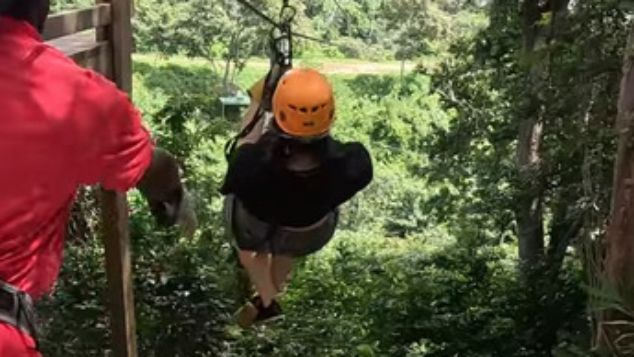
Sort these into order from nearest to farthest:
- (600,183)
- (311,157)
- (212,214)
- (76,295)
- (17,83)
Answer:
(17,83) < (311,157) < (600,183) < (76,295) < (212,214)

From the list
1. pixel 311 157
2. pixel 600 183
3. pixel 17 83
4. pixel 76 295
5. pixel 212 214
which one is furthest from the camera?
pixel 212 214

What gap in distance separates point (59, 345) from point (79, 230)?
1363 mm

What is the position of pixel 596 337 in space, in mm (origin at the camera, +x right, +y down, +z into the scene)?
(1257, 721, 4035)

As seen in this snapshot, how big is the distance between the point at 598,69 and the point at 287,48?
7.67 ft

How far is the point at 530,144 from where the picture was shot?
31.4 feet

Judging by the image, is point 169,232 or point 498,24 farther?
point 498,24

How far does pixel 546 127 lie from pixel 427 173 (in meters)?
4.46

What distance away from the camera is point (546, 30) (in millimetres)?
6782

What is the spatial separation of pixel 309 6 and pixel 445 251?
1568 centimetres

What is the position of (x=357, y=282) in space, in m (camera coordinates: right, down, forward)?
(0.47, 1.25, 10.50)

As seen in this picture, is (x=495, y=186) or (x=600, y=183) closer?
(x=600, y=183)

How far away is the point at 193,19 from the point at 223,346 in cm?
1979

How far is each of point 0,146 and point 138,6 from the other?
79.8 feet

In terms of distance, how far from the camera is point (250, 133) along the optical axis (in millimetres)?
3459

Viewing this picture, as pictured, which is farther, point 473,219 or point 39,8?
point 473,219

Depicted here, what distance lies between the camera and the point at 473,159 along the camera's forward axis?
10.0 metres

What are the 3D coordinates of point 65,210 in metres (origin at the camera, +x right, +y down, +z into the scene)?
(-0.50, 0.06, 1.71)

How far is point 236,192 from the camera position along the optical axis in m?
3.52

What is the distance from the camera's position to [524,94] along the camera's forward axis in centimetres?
793

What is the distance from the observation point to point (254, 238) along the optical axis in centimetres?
390

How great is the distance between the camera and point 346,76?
25721mm

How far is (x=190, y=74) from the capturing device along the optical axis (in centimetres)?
2276
